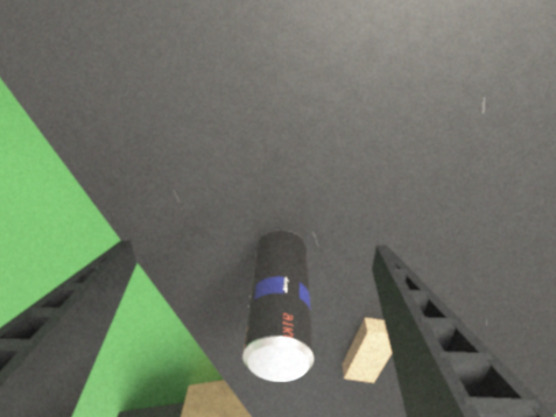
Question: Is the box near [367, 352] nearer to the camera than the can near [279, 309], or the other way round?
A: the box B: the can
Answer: B: the can

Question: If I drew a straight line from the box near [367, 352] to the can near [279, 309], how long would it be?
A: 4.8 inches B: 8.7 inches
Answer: B: 8.7 inches

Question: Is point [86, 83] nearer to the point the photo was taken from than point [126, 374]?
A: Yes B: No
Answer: A: Yes

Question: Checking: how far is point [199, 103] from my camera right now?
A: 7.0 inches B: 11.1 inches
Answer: B: 11.1 inches

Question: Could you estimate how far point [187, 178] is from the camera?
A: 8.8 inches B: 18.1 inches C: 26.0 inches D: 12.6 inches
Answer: D: 12.6 inches

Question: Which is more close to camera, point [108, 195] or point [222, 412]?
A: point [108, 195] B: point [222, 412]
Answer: A: point [108, 195]

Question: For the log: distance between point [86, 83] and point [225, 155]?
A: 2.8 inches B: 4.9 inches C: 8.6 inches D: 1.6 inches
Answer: B: 4.9 inches

